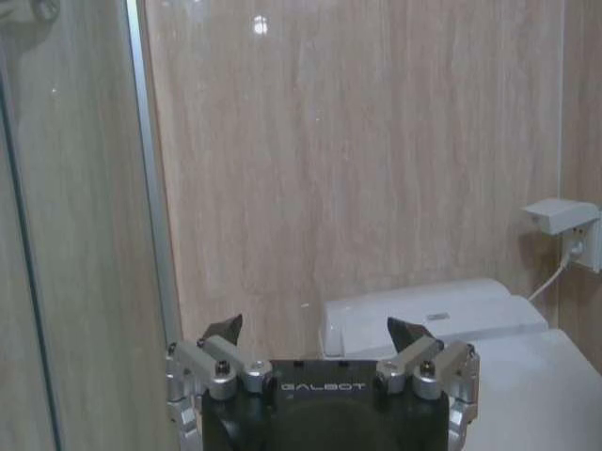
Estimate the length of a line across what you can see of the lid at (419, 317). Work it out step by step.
Real size ≈ 41.2 cm
Edges: (321, 334), (527, 300)
Size in the image = sqrt((527 - 321)^2 + (334 - 300)^2) = 209 px
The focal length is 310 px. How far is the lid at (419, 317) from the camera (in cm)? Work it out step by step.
Depth = focal length * real size / size in the image = 310 * 41.2 / 209 = 61.1 cm
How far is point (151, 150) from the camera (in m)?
0.73
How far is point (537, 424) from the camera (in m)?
0.41
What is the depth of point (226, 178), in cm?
78.1
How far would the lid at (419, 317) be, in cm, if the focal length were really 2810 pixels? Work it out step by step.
Depth = focal length * real size / size in the image = 2810 * 41.2 / 209 = 553.9 cm
